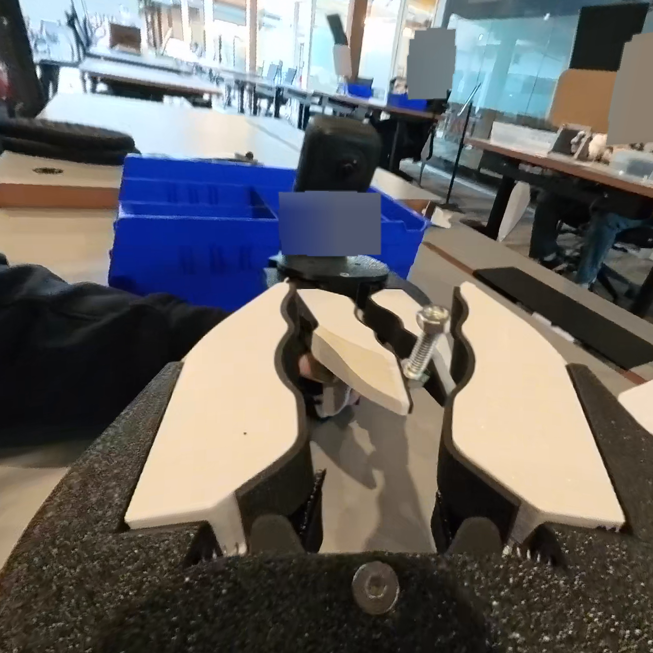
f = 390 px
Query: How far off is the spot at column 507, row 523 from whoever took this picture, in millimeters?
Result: About 62 mm.
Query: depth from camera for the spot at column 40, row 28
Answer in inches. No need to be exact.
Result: The spot at column 40, row 28 sits about 149 in away.
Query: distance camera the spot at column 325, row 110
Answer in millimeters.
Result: About 4151 mm from the camera.
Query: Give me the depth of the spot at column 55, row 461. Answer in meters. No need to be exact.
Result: The camera is 0.25 m from the spot at column 55, row 461.
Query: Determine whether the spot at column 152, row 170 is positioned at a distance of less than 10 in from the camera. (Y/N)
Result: N
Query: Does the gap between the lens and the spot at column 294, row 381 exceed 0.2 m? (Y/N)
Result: N
